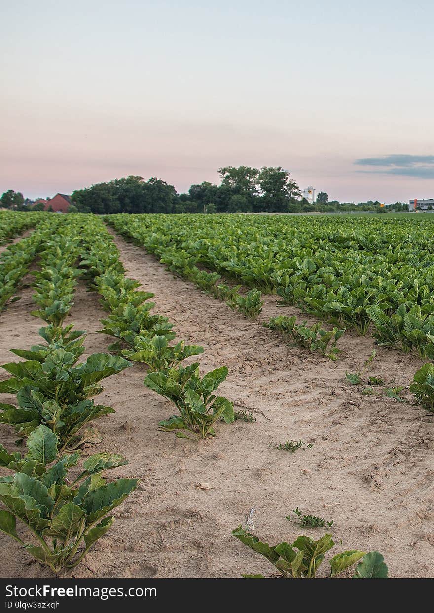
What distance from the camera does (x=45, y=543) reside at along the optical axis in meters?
2.42

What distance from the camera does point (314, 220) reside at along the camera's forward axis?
33500 mm

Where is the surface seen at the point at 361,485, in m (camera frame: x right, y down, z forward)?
(0.93, 1.15, 3.20)

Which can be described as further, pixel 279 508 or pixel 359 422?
pixel 359 422

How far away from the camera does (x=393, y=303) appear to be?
6.48 metres

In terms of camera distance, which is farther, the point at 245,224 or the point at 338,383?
the point at 245,224

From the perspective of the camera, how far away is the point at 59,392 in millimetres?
3789

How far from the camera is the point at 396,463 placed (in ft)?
11.3

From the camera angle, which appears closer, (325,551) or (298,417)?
(325,551)

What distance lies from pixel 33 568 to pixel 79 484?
0.77 m

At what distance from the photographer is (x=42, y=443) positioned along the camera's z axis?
10.2 ft

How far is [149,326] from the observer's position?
586 cm

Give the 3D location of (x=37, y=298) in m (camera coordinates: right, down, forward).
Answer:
(-2.61, -0.12, 7.26)

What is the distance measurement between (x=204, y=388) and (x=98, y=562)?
1.57 m

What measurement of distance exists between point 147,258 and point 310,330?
35.1 feet

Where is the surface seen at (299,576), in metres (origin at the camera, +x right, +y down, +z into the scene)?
(0.39, 1.28, 2.36)

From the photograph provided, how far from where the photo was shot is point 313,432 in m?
3.94

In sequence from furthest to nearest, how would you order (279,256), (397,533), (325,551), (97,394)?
(279,256), (97,394), (397,533), (325,551)

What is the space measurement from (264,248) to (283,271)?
3.61m

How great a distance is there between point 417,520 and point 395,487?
0.32 meters

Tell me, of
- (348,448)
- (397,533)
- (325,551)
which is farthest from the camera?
(348,448)

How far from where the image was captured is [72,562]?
8.36ft

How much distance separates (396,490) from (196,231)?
16.9 m
